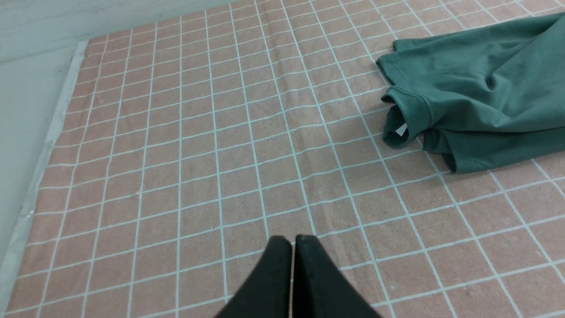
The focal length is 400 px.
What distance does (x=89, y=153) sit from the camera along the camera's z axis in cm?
55.3

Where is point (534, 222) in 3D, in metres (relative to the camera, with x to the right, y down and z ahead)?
(0.232, 0.054, 0.373)

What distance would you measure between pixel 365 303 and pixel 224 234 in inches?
14.15

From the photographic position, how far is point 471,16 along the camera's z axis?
60.3 centimetres

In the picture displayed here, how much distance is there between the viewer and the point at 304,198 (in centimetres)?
43.8

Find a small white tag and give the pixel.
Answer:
[402, 130]

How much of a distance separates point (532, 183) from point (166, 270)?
379 mm

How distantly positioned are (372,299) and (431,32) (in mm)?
420

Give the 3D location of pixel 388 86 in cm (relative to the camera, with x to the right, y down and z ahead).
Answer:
(13.8, -10.3, 53.3)

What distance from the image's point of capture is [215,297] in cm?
38.1

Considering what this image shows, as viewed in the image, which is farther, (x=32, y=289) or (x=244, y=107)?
(x=244, y=107)

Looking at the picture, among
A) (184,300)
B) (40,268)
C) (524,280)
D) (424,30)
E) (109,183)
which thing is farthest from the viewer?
(424,30)

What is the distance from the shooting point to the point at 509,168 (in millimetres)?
415

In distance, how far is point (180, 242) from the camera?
1.409 ft

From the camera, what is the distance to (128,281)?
0.410 meters

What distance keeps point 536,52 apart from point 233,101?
1.261ft

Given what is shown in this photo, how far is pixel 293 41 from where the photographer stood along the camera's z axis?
0.647 m
